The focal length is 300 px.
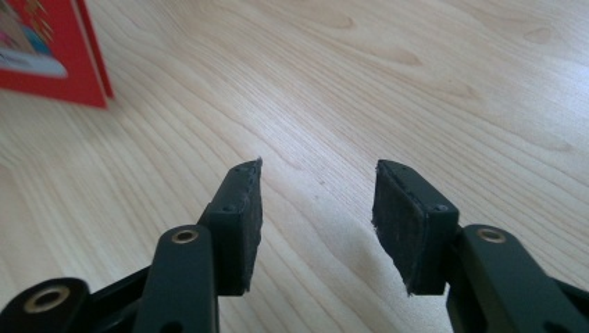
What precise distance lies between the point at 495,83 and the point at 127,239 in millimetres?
208

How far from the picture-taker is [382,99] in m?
0.166

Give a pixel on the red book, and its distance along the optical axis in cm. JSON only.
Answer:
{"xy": [49, 47], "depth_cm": 15.9}

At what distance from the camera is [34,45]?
161mm

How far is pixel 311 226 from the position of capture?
140 mm

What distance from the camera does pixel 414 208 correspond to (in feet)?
0.240

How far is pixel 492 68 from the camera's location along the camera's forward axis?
0.166 m

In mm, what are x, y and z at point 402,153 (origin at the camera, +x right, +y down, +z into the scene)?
(54, -6, 151)

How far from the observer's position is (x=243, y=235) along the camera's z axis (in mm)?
72

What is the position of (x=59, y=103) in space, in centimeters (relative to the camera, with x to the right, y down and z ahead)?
(-15.2, -4.1, 19.4)

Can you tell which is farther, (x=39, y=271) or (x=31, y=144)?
(x=31, y=144)

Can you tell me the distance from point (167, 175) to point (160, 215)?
0.022 metres

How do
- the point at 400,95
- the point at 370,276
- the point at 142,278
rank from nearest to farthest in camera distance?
1. the point at 142,278
2. the point at 370,276
3. the point at 400,95

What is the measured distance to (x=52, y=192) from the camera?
16.6cm

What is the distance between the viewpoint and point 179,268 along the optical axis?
0.192ft

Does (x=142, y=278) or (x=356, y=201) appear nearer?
(x=142, y=278)

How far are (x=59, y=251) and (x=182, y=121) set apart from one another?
0.091 meters

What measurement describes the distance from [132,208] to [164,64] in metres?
0.098
